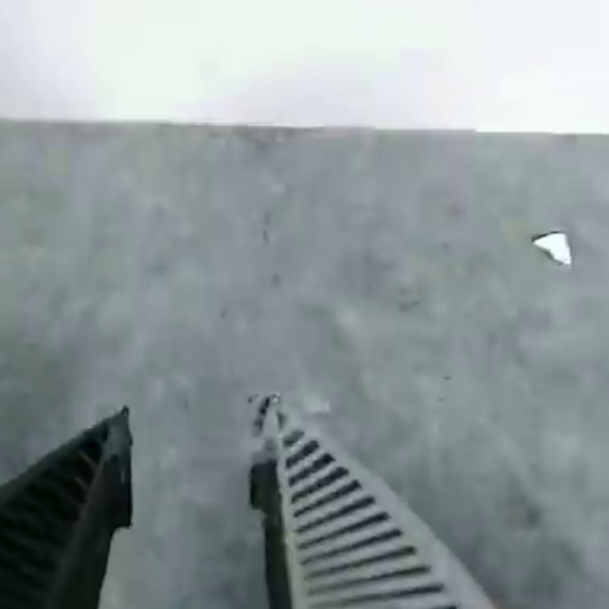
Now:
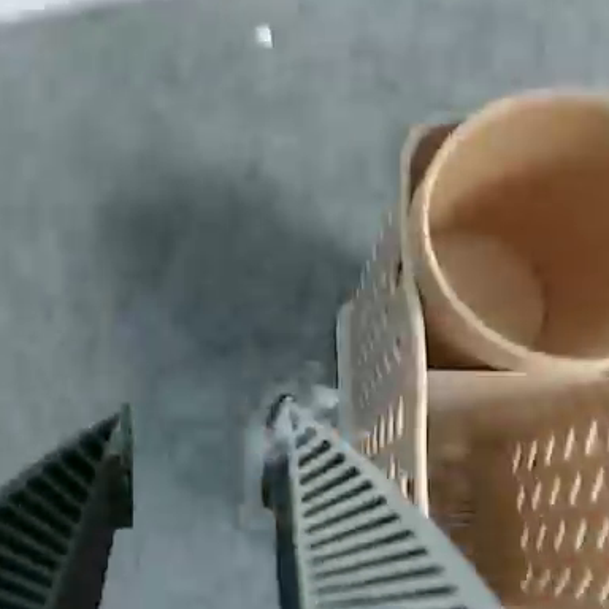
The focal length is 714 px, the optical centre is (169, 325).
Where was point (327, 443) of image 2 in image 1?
on the gripper
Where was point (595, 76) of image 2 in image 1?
out of view
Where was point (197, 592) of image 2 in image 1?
out of view
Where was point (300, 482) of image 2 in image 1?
on the gripper
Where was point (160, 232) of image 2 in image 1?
hidden
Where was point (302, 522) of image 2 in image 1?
on the gripper
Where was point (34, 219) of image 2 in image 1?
hidden
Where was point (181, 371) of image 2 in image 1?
out of view
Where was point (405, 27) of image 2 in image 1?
out of view
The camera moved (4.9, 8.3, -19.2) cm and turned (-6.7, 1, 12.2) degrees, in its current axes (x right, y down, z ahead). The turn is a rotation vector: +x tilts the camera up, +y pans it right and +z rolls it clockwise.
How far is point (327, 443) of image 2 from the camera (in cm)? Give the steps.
Match in image 1: it moves with the camera, so can't triangulate
Depth by eye ≈ 11.8 cm
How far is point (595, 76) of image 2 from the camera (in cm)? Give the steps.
Match in image 1: out of view, so can't triangulate
Depth by eye ≈ 37.5 cm
